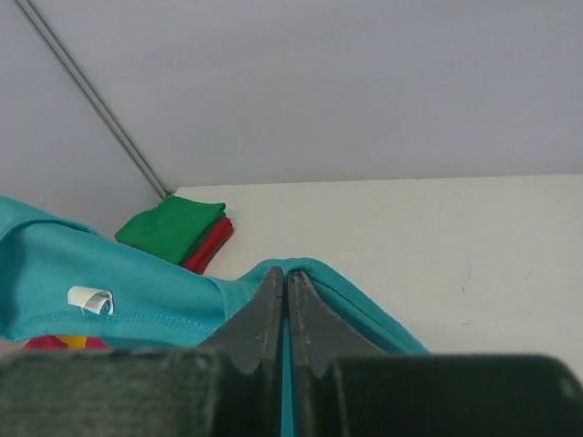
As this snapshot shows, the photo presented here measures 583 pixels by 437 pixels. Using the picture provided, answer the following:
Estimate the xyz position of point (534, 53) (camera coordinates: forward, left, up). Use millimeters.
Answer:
(673, -401, 272)

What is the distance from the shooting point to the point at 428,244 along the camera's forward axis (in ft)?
2.597

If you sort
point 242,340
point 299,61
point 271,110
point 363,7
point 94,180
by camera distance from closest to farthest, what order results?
point 242,340
point 363,7
point 299,61
point 271,110
point 94,180

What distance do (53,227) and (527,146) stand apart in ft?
2.741

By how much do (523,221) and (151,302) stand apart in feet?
2.508

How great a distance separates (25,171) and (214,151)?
43.0cm

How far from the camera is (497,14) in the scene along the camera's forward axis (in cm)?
64.6

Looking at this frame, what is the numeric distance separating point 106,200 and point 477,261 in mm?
912

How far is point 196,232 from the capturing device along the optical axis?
94.6 centimetres

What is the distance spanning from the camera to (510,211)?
0.785 m

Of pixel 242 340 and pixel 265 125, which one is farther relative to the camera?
pixel 265 125

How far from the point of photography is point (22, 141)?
0.882 metres

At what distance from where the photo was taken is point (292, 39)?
77.8cm

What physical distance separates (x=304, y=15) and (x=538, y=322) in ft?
2.125

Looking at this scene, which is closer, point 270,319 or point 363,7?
point 270,319

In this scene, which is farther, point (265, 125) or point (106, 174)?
point (106, 174)

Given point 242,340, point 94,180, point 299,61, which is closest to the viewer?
point 242,340

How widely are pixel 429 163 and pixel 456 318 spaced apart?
1.198 ft

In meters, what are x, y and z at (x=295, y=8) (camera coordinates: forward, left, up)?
(0.732, -0.007, 0.376)

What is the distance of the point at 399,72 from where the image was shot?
0.765m

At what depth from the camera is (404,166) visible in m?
0.923

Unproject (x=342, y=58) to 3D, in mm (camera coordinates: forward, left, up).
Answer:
(777, -97, 304)

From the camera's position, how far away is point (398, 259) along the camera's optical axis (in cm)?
78.8
